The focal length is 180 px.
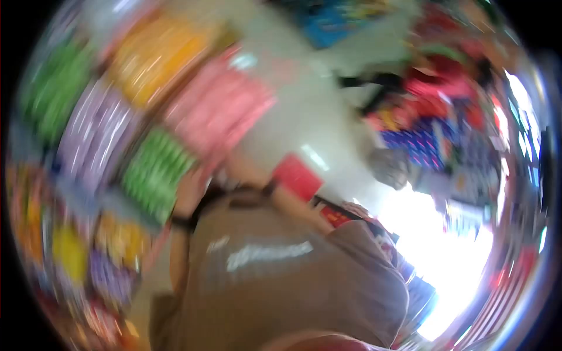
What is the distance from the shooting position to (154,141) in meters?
0.488

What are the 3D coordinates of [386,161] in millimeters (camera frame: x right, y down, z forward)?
(1296, -124, 1896)

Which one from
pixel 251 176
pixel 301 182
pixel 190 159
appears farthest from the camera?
pixel 251 176

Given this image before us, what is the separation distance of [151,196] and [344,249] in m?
0.588

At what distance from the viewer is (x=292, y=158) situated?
4.776ft

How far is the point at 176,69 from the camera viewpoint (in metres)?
0.372

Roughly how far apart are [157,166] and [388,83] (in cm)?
167.8

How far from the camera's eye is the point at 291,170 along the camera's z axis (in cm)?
142.4

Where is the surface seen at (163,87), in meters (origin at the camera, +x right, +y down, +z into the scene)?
(-0.322, -0.234, 0.382)

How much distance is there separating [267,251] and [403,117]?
1746 millimetres

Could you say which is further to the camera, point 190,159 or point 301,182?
point 301,182

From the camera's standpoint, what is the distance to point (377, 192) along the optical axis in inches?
95.51

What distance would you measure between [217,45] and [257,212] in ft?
1.909

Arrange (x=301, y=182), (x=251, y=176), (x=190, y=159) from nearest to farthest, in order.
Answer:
1. (x=190, y=159)
2. (x=301, y=182)
3. (x=251, y=176)

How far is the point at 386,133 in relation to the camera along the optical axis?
5.476 ft

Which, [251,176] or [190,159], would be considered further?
[251,176]

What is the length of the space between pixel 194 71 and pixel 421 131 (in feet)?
6.167

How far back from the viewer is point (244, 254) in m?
0.269

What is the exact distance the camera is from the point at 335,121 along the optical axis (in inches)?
76.46

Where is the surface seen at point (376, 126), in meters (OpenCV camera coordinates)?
(1.031, -0.480, 1.661)

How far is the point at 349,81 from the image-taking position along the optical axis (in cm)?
144.9

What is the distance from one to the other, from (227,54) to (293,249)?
685mm
